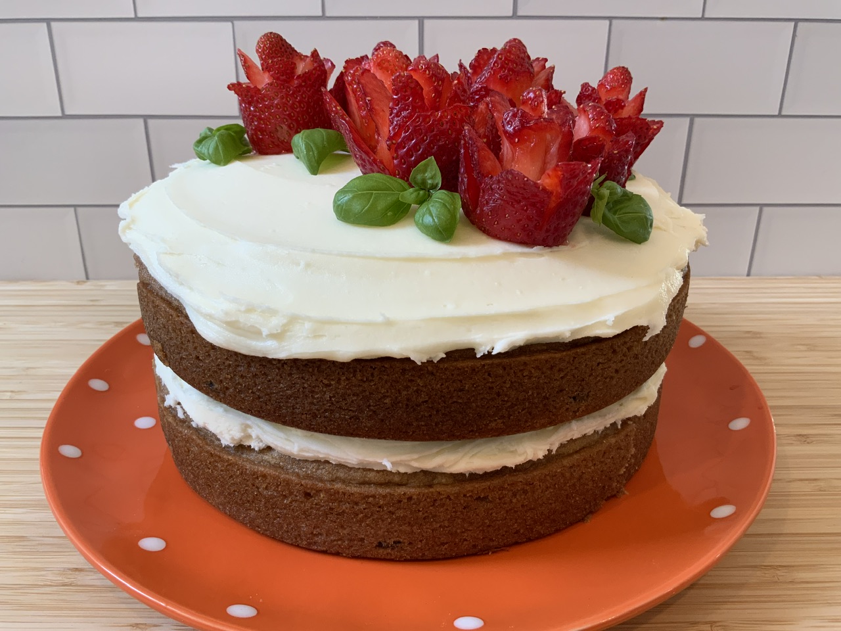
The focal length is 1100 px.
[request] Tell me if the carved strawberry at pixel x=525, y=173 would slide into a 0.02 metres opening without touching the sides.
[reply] no
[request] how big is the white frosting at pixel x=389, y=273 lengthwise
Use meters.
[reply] 0.191
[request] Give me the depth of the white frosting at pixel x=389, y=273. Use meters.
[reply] 0.376
